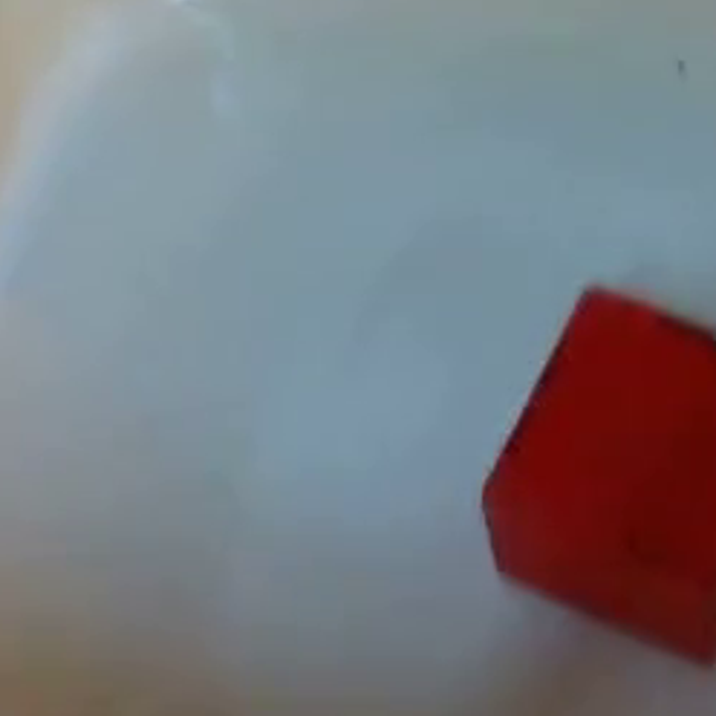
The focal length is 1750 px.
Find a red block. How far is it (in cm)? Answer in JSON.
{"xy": [651, 472], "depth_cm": 32.3}
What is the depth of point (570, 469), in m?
0.324
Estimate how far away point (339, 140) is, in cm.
42.2
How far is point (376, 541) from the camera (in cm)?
37.5
